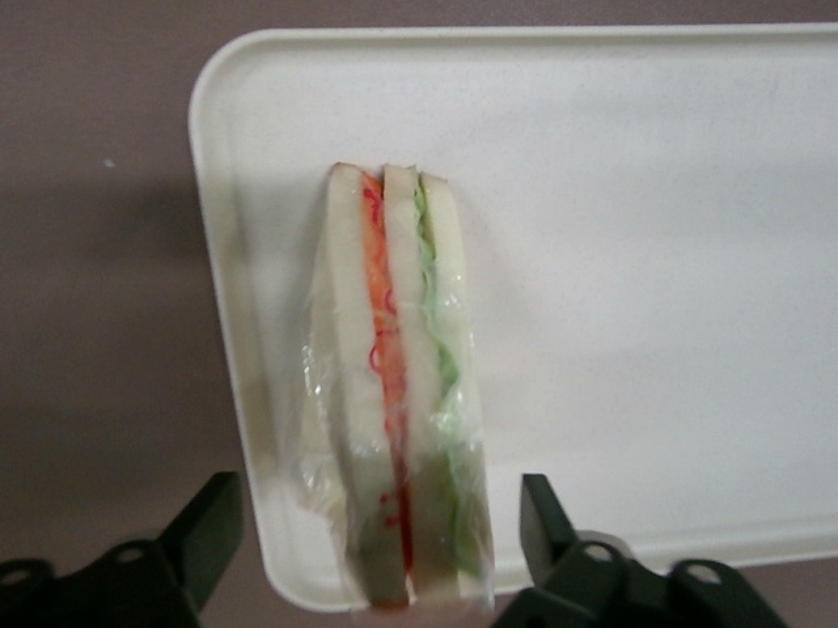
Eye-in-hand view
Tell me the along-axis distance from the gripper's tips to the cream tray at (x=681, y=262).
77 millimetres
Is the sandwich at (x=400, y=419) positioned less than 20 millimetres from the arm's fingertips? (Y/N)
N
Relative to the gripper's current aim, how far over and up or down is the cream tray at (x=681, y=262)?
right by 130 millimetres, up by 67 millimetres
